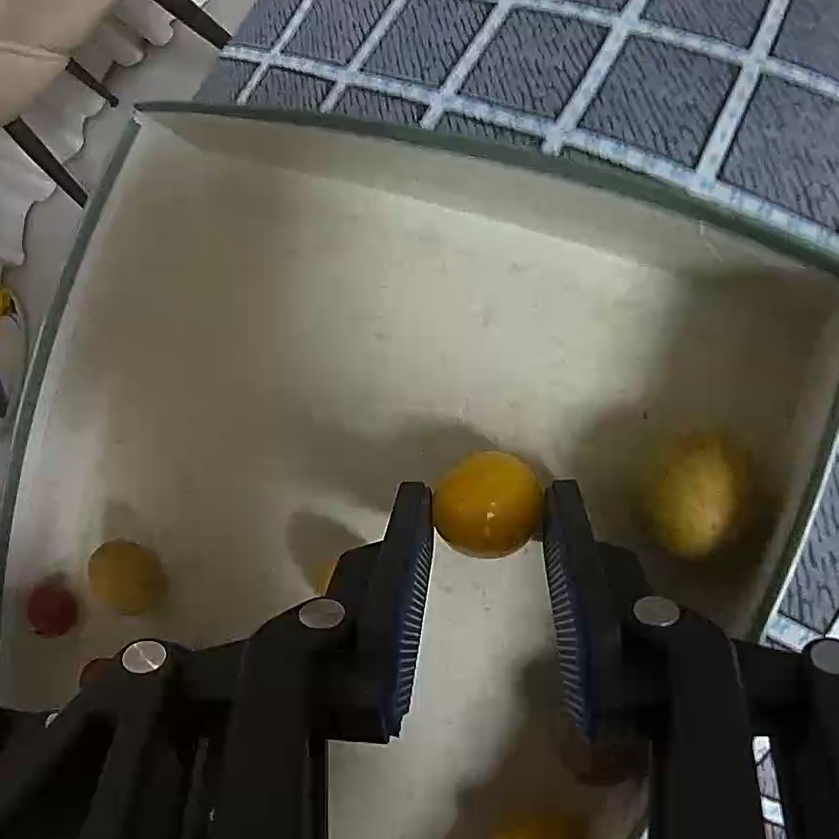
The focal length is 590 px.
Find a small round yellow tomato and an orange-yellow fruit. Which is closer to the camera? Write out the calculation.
Small round yellow tomato: pixel (490, 496), depth ≈ 10.8 cm
Orange-yellow fruit: pixel (127, 579), depth ≈ 14.3 cm
Depths: 10.8 < 14.3
Closer: small round yellow tomato
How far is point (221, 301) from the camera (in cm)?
17.0
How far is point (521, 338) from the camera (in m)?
0.140
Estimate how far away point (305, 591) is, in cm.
14.3
